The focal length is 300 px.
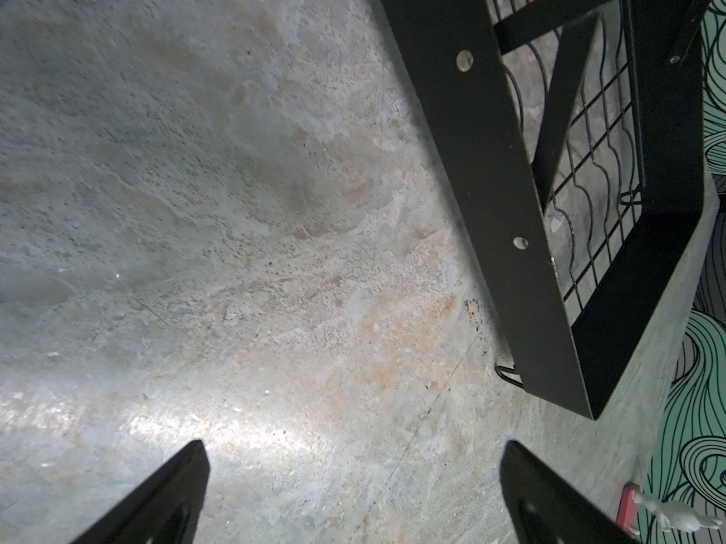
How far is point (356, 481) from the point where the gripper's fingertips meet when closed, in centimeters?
13.9

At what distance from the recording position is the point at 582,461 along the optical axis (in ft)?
1.36

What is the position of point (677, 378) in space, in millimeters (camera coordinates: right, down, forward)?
(658, 209, 656)

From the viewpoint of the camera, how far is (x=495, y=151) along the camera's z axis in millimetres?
155

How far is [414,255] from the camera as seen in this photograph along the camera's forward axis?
0.710 feet

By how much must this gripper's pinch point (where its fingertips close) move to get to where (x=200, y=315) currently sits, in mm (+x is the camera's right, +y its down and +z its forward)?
(-75, -33, 53)

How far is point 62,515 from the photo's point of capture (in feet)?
0.41

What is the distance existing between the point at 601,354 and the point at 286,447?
0.860ft

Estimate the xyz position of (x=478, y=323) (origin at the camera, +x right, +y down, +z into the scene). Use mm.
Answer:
(98, 41, 262)

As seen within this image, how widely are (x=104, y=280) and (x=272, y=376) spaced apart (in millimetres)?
88

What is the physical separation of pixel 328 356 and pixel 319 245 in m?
0.06

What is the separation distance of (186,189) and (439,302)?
178 mm

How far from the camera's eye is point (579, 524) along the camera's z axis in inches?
2.51

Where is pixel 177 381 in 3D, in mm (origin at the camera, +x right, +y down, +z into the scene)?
(-89, 49, 143)

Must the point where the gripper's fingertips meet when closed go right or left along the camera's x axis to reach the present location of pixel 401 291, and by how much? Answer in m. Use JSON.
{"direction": "right", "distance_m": 0.030}

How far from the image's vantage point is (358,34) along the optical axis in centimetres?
17.8

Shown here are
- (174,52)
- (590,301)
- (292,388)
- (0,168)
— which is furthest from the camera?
(590,301)

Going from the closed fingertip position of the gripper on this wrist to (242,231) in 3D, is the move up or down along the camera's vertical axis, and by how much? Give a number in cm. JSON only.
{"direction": "up", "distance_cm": 7.2}

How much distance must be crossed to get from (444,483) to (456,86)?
276 mm

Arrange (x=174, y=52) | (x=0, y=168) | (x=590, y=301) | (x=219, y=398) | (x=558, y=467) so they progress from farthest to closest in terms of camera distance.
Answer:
(x=558, y=467) > (x=590, y=301) > (x=219, y=398) > (x=174, y=52) > (x=0, y=168)

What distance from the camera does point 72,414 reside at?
123mm

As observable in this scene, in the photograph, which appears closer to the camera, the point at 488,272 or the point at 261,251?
the point at 261,251

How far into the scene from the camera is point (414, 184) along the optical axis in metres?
0.21

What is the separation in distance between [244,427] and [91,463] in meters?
0.06

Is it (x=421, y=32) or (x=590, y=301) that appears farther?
(x=590, y=301)

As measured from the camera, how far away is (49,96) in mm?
111

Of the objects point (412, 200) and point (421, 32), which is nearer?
point (421, 32)
